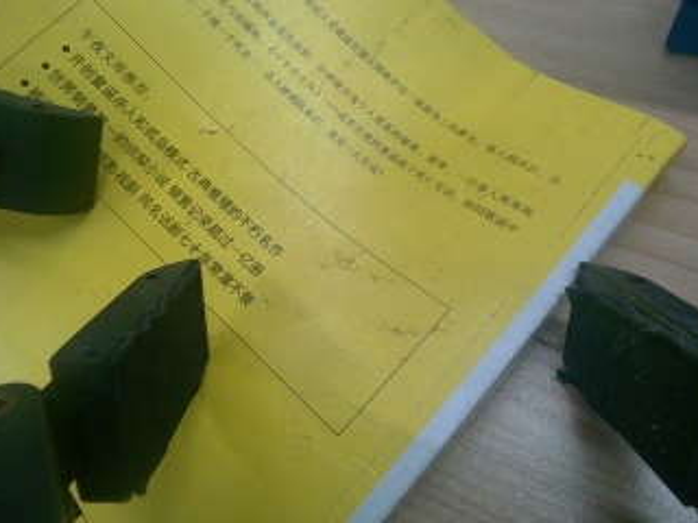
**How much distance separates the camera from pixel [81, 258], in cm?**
10.2 cm.

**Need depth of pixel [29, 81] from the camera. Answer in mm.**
107 mm.

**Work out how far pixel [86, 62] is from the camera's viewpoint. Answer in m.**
0.110 m.

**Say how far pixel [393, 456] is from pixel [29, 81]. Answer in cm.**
11.3 cm.

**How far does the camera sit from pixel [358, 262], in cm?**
9.6 cm.

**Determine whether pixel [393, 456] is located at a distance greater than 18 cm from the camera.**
No.

